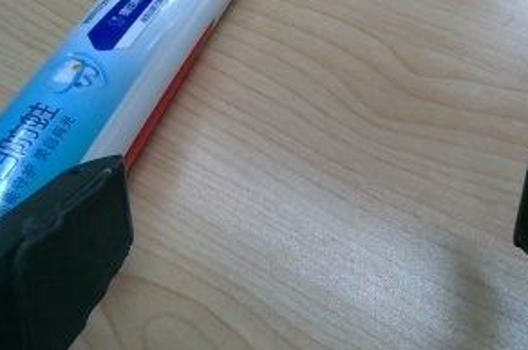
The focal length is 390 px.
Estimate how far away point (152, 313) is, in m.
0.111
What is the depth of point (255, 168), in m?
0.133
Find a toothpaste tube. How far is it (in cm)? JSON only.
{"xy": [80, 116], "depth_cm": 10.9}
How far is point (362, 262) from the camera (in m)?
0.114
